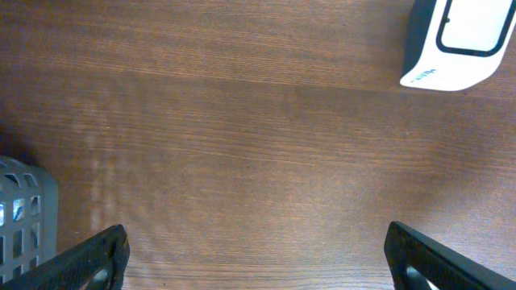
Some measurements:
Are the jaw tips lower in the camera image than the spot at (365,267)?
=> No.
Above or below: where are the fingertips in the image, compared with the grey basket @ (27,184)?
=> Below.
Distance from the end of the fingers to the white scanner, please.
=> 33.4 cm.
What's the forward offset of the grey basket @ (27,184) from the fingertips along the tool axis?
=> 17.0 cm.
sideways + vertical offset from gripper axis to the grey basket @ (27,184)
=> 25.9 cm to the left / 9.4 cm down.
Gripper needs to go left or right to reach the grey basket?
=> Left.
